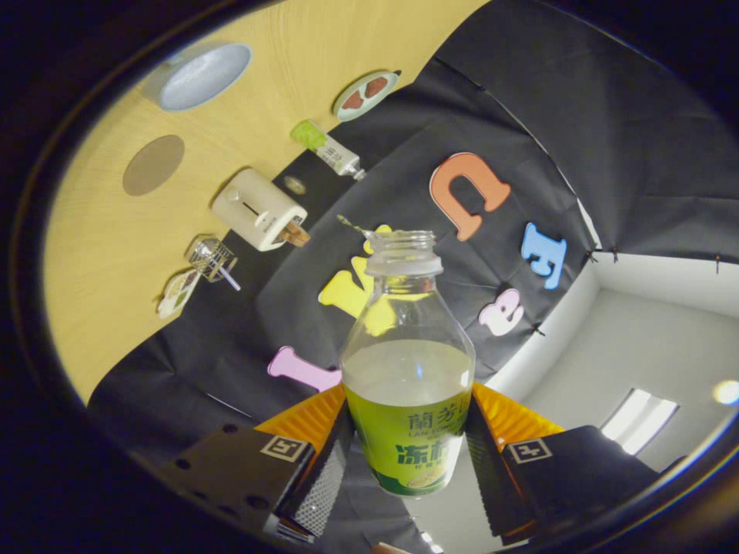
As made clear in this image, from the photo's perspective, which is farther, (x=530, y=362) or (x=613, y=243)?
(x=530, y=362)

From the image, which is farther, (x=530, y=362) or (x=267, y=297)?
(x=530, y=362)

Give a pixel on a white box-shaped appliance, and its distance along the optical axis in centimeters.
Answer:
[259, 209], 44.7 centimeters

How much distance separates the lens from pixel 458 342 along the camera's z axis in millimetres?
96

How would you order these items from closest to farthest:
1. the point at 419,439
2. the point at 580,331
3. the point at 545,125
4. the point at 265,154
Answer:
the point at 419,439
the point at 265,154
the point at 545,125
the point at 580,331

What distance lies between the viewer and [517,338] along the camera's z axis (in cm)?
109.4

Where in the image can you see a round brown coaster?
(153,165)

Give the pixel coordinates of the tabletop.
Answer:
(107, 254)

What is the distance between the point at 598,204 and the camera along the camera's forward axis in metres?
0.733

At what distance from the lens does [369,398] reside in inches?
3.56

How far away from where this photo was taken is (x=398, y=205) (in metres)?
0.779

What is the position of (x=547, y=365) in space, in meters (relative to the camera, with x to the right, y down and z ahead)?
(1.172, 0.701, 1.250)

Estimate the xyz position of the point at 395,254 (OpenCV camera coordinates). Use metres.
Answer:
(0.010, -0.010, 0.099)

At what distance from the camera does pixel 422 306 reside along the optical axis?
0.098m

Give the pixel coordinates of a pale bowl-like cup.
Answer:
[205,75]

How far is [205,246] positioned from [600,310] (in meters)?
2.124

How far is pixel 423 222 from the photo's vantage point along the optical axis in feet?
2.667

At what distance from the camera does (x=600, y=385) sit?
0.830m

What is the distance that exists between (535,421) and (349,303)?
0.817m

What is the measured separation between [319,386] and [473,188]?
3.610 ft

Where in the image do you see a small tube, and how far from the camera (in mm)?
[326,148], 471 mm

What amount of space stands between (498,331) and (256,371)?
1.108m
